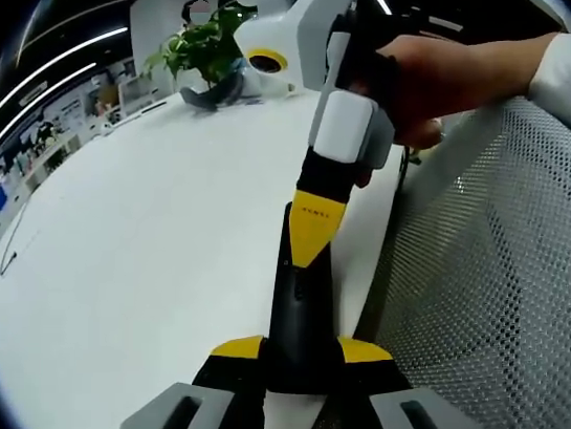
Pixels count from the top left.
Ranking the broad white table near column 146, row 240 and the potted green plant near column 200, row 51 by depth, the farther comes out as the potted green plant.
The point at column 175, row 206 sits 8.9 inches from the camera.
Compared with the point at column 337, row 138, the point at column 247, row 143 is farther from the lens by 9.3 inches.
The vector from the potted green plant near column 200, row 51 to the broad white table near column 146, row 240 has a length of 21.7 inches.
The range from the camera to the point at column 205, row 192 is 9.4 inches.
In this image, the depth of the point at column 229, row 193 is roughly 9.2 inches.
